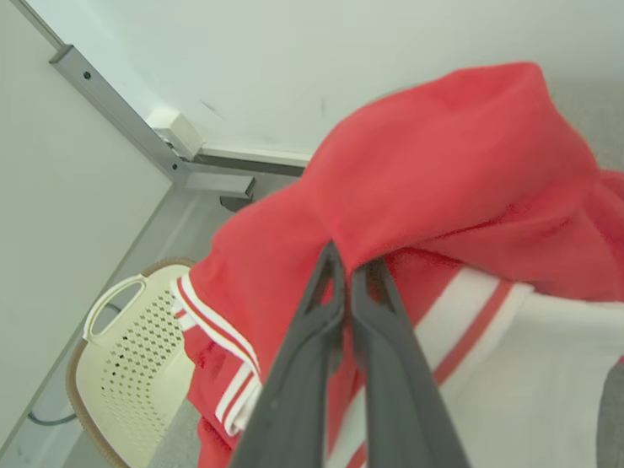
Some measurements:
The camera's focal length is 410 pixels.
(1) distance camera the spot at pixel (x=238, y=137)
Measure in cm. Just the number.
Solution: 80.4
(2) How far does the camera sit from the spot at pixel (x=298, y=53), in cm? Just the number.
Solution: 56.3
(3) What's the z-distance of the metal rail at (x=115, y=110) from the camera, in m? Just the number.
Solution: 0.730
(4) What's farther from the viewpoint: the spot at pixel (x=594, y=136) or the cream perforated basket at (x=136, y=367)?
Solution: cream perforated basket at (x=136, y=367)
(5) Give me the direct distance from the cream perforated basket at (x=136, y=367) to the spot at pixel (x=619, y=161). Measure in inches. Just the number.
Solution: 28.0
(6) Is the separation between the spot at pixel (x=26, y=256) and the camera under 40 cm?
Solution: No.
